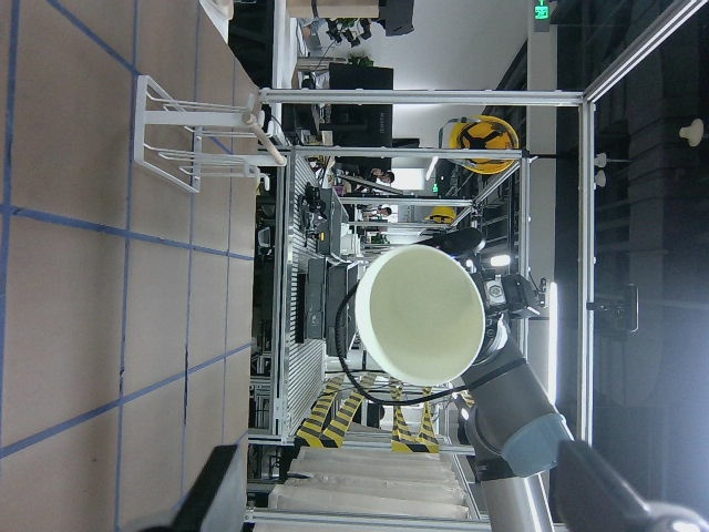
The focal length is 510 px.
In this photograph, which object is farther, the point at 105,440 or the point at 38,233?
the point at 105,440

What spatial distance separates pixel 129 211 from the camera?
676mm

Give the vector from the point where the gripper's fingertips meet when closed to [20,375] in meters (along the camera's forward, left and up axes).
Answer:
(0.335, 0.341, -0.048)

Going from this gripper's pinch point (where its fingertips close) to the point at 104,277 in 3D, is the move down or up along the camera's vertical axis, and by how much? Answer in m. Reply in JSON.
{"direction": "up", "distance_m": 0.043}

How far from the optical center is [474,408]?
0.56 metres

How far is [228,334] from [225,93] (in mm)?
502

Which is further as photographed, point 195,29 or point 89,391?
point 195,29

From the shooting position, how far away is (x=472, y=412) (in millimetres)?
565

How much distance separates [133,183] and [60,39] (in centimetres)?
20.7

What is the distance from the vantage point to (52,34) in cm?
50.2

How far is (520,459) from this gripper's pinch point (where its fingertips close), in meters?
0.42

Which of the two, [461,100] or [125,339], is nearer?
[125,339]

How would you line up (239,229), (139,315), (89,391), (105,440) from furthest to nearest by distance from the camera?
(239,229), (139,315), (105,440), (89,391)

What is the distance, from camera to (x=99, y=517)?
2.165 feet

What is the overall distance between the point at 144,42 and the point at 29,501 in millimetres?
562

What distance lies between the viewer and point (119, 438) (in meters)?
0.70

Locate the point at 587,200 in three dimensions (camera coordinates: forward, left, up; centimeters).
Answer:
(122.5, -54.6, 15.6)

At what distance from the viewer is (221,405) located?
110.1 cm

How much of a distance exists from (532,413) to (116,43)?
0.63 m

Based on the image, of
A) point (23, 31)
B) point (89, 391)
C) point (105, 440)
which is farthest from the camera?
point (105, 440)

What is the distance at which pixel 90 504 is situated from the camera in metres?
0.64

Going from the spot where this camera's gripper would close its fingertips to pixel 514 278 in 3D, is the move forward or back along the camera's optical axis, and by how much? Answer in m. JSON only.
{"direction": "forward", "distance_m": 0.333}

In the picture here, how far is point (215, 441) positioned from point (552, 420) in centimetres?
79.0

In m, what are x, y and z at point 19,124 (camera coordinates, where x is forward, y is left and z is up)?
(0.467, 0.312, 0.129)

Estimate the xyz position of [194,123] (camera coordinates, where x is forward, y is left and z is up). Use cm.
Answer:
(71.1, 22.9, 19.6)

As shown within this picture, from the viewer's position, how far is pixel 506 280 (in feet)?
1.61

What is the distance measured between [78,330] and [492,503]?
0.51 meters
